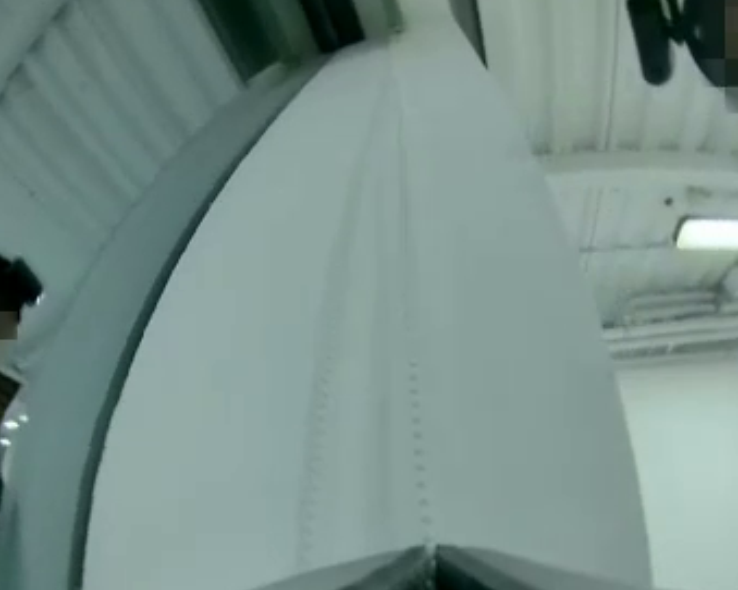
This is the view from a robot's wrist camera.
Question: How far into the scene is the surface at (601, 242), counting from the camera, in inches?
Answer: 70.1 inches

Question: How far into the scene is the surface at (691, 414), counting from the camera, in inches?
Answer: 64.1 inches

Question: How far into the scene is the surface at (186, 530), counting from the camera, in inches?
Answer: 5.4 inches

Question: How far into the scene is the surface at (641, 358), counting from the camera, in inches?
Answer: 79.9 inches

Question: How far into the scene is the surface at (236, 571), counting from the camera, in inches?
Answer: 4.7 inches

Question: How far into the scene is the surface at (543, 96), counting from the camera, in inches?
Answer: 50.8 inches

